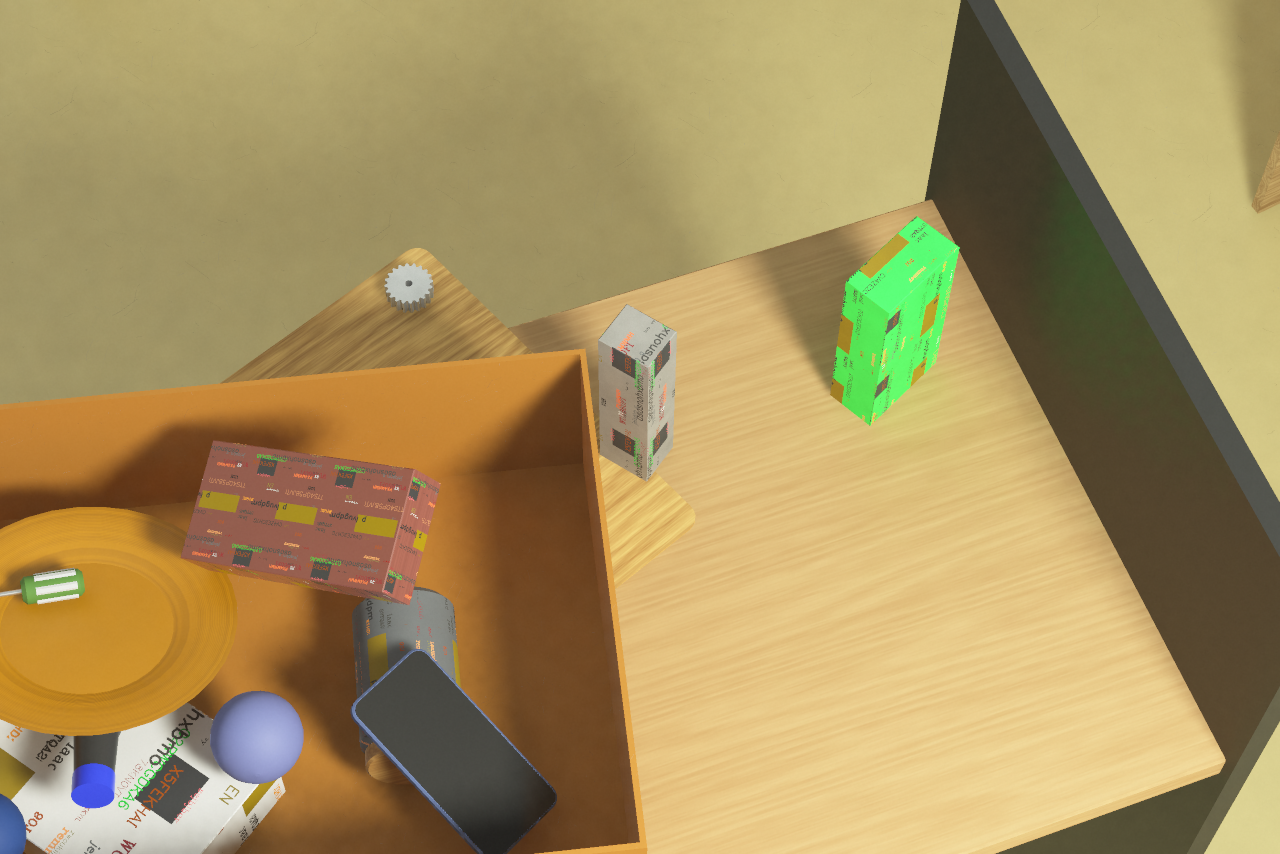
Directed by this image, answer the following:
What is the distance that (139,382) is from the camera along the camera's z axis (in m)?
2.914

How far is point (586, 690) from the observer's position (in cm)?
190.0

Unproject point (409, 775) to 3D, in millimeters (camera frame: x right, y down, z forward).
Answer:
(-167, 252, 1778)

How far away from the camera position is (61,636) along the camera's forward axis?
1785 mm

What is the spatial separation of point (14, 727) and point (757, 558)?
1.925 ft

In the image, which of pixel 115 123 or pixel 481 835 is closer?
pixel 481 835

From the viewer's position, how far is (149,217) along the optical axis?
3034mm

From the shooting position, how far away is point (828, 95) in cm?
313.6

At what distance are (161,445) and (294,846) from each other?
0.326m

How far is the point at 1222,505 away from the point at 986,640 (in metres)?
0.261

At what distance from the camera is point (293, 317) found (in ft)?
9.716

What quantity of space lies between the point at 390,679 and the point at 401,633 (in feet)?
0.167

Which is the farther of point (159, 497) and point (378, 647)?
point (159, 497)

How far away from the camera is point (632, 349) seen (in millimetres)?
1852

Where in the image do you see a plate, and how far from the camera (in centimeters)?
(113,630), 179.5 centimeters

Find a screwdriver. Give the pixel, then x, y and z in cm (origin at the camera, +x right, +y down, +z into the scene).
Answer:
(50,586), at (-42.9, 11.6, 179.1)

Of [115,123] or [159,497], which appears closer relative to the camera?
[159,497]

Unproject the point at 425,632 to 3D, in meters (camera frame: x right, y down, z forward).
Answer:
(-0.161, 0.154, 1.842)

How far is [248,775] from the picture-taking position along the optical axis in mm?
1758
